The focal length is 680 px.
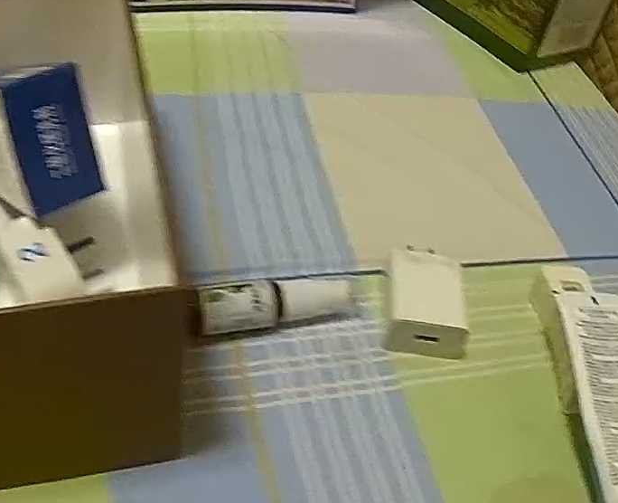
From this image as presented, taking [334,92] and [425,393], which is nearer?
[425,393]

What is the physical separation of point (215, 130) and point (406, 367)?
0.694 ft

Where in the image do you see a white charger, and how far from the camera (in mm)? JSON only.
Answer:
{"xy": [426, 315], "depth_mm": 337}

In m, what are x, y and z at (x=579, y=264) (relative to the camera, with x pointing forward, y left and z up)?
(0.422, -0.178, -0.004)

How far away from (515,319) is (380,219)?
103 mm

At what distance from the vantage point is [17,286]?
0.282 metres

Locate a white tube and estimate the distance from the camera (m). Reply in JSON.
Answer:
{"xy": [603, 401], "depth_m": 0.308}

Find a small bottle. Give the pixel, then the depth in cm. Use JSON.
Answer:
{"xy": [277, 306], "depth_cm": 33.4}

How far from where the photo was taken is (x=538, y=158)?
19.54 inches

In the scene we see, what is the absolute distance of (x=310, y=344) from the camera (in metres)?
0.343

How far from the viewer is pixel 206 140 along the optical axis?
44.2 cm

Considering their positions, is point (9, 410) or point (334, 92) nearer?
point (9, 410)

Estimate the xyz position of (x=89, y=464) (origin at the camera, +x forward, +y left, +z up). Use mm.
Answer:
(266, 94, -88)

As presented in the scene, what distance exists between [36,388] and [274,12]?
17.92 inches

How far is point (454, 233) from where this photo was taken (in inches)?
16.48

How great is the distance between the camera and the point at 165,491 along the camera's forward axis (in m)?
0.274

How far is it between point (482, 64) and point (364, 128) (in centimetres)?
17.7

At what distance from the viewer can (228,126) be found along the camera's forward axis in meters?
0.456

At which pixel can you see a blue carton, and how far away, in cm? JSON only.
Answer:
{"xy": [47, 143], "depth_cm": 28.7}

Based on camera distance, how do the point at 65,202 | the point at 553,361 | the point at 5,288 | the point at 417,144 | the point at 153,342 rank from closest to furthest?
the point at 153,342 → the point at 65,202 → the point at 5,288 → the point at 553,361 → the point at 417,144

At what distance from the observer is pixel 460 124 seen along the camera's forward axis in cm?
50.6
